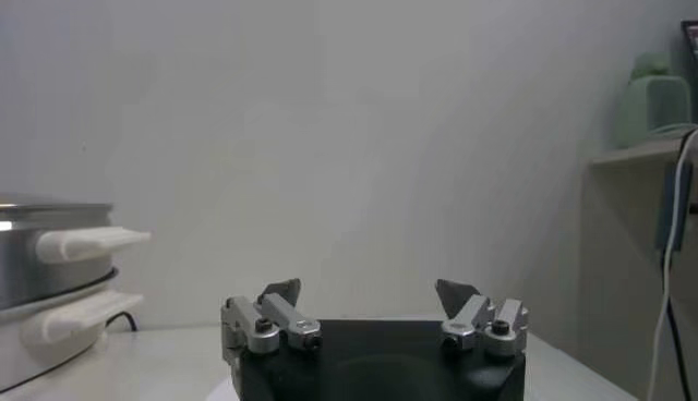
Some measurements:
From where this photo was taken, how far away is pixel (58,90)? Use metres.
0.620

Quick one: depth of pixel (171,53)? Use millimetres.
633

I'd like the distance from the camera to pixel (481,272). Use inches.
26.7

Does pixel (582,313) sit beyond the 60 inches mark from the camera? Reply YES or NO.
NO.

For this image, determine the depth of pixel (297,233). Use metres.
0.648

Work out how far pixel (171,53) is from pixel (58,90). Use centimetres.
20.5

